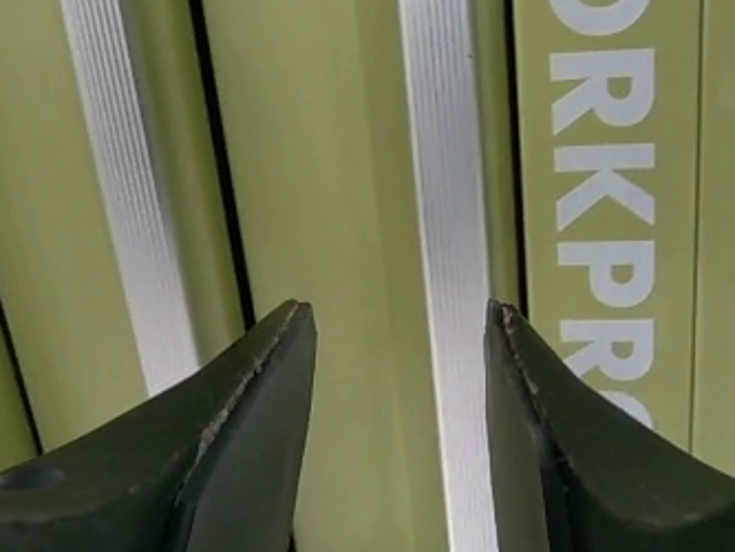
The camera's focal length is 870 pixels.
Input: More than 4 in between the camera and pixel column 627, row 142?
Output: yes
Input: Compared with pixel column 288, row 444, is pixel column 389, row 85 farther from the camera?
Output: yes
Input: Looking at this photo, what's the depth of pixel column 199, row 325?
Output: about 7.2 in
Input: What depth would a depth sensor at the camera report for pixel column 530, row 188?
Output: about 5.9 in
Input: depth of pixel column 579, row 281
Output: about 6.1 in
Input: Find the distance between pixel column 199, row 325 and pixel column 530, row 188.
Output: about 3.0 in
